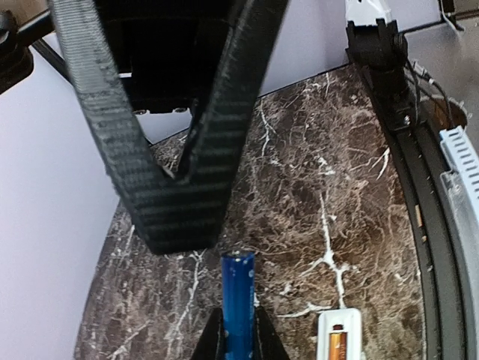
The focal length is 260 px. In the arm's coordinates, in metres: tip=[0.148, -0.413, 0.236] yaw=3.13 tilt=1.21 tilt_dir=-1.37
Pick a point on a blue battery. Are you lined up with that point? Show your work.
Blue battery: at (236, 262)
Going straight down, the gripper lands at: (332, 342)
Offset right in the image: about 0.017 m, ignoring height (the point only appears left of the landing spot because of the viewpoint)
Offset up in the image: about 0.008 m
Image right, in the arm's axes = (cos(yaw), sin(yaw)) = (cos(3.13), sin(3.13)) = (-1.000, 0.012)
Image up, in the arm's axes = (-sin(yaw), cos(yaw)) = (-0.012, -1.000)
Move = offset right * image right + offset up * image up = 0.017 * (-1.000, 0.012) + 0.008 * (-0.012, -1.000) = (-0.017, -0.008) m
Goal = tip + move = (0.148, -0.413) + (-0.017, -0.008) = (0.131, -0.421) m
Distance to move = sqrt((-0.017)^2 + (-0.008)^2) = 0.019 m
Lined up (within 0.02 m)? 0.019 < 0.02, so yes
